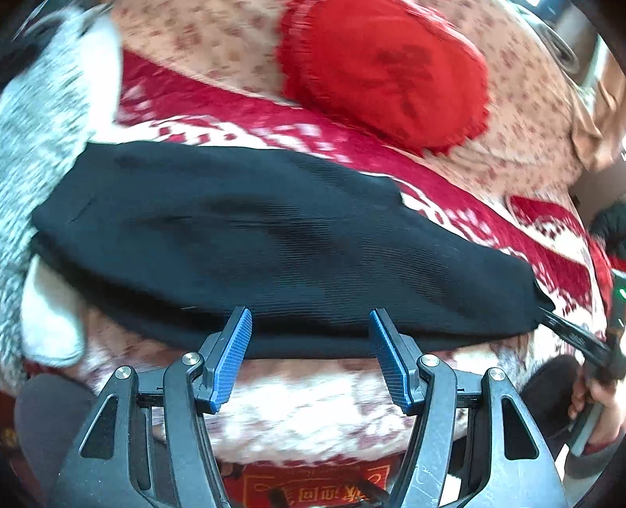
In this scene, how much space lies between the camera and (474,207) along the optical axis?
13.02 inches

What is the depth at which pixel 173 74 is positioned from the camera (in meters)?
0.245

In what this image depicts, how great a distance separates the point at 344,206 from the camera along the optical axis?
190 millimetres

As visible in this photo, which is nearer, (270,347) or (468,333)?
(270,347)

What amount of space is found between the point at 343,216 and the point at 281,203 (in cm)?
4.9

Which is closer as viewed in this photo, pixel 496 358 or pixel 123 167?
pixel 123 167

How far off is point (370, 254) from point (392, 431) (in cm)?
16.3

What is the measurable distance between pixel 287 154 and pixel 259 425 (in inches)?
8.58

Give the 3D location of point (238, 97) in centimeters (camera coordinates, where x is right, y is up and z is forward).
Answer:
(-10.4, 22.2, 28.2)

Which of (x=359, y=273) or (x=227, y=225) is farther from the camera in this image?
(x=359, y=273)

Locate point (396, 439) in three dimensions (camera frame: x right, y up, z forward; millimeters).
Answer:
(81, -178, 173)

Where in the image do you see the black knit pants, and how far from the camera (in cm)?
[280,250], 15.9 cm

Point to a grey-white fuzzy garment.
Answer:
[39,127]

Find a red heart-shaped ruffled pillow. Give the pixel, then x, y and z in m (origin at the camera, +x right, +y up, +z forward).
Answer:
(387, 72), at (0.115, 0.279, 0.285)

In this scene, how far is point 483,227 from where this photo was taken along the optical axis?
308 millimetres

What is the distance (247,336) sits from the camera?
10.8 cm

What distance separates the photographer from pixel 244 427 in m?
0.137

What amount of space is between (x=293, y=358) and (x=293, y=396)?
2.9 cm

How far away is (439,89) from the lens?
0.975ft

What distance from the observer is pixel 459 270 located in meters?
0.219
